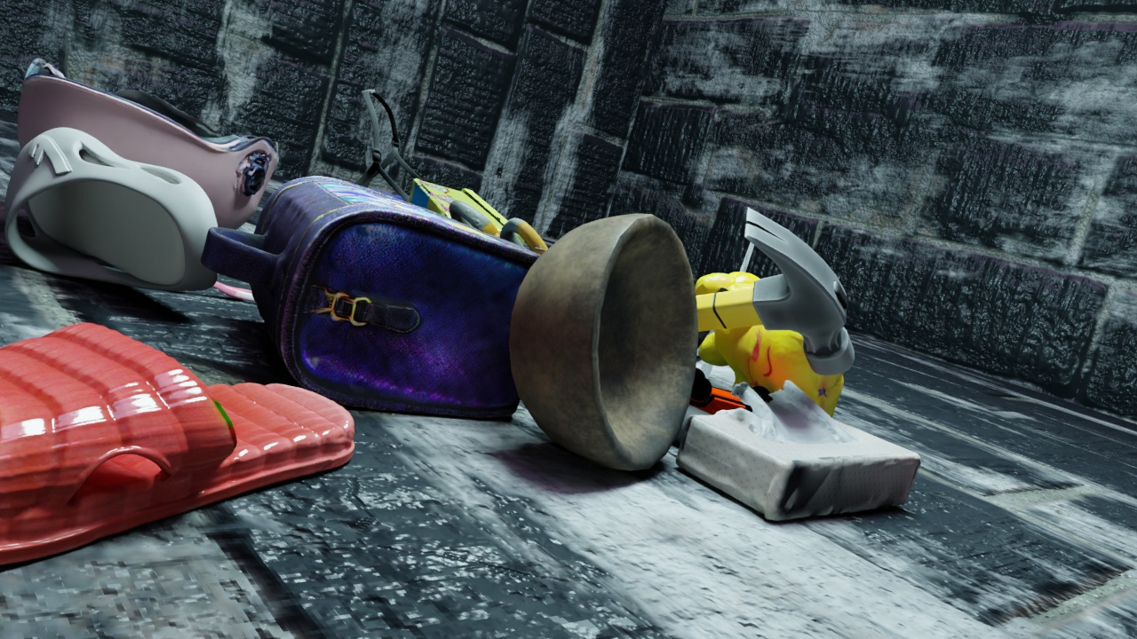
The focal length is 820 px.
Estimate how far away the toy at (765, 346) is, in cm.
77.2
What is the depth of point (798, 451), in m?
0.55
